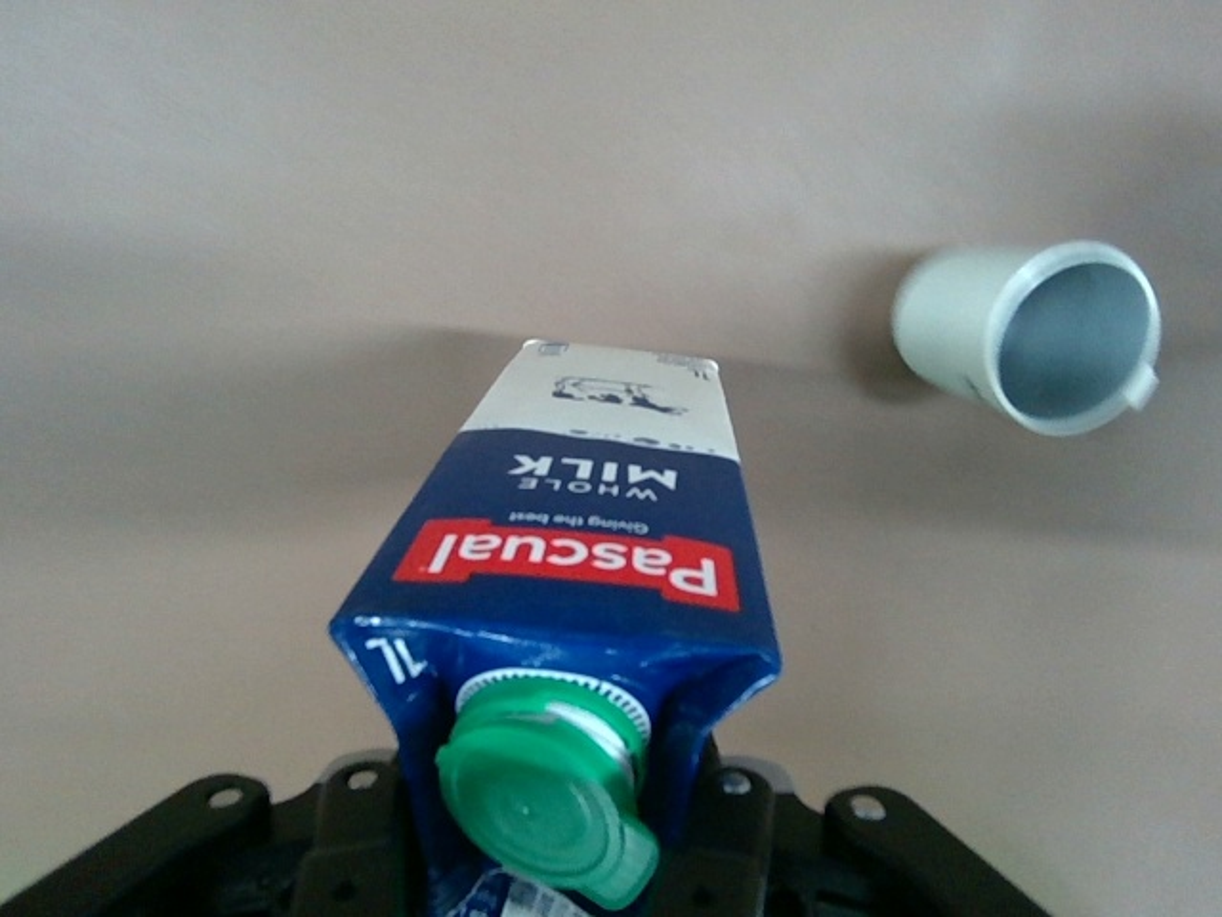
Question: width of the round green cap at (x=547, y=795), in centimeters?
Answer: 3 cm

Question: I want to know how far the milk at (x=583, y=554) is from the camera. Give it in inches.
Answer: 5 in

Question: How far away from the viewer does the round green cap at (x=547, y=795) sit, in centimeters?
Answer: 10 cm

